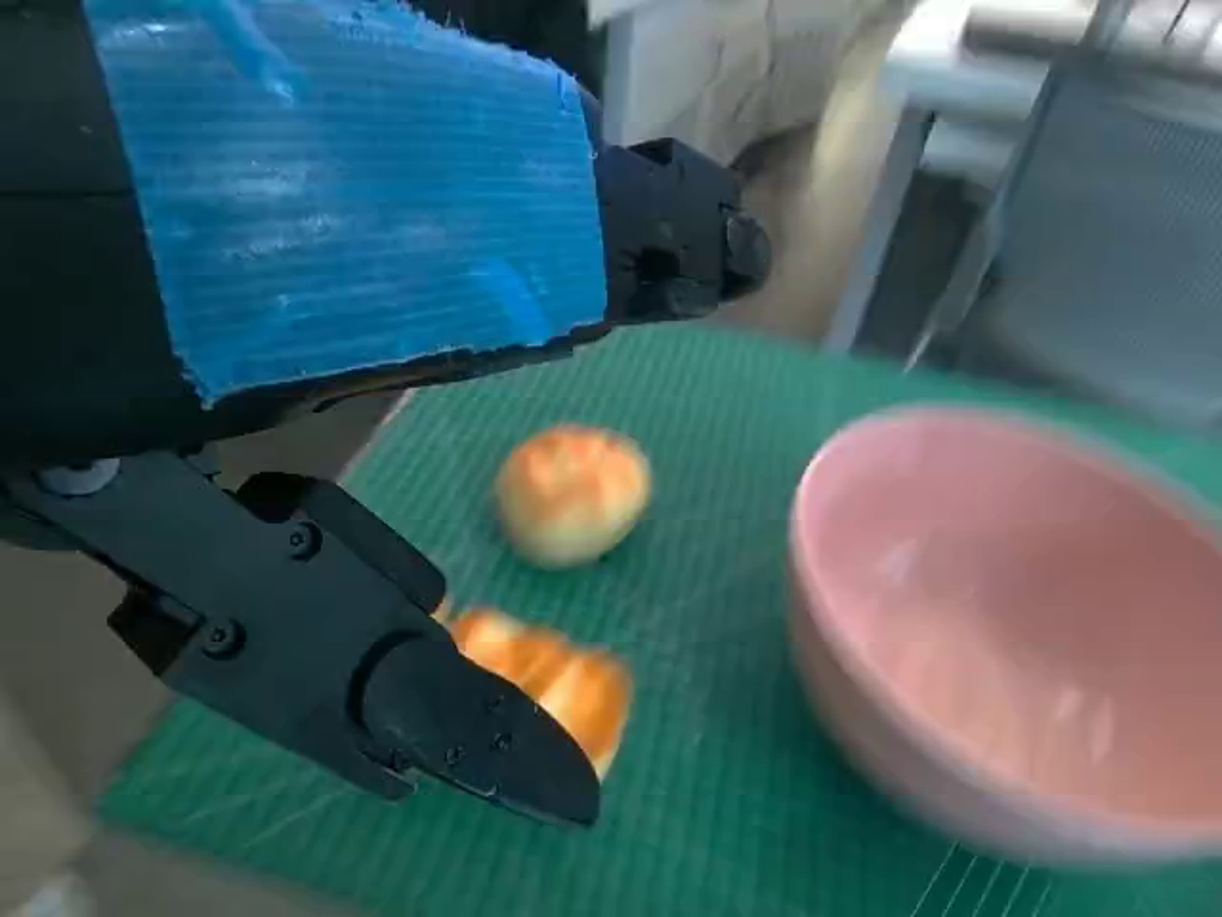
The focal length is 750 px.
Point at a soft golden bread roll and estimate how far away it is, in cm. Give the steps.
Location: (575, 486)
Edge pixels: (501, 518), (647, 469)
Apparent size = sqrt((647 - 501)^2 + (518 - 469)^2) = 154 px
Actual size ≈ 7.8 cm
Depth = focal length * actual size / apparent size = 750 * 7.8 / 154 = 38.0 cm
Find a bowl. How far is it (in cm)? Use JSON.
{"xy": [1007, 602], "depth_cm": 36.6}
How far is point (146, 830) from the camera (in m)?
0.270
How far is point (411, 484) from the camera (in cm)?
40.8
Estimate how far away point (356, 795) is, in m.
0.285
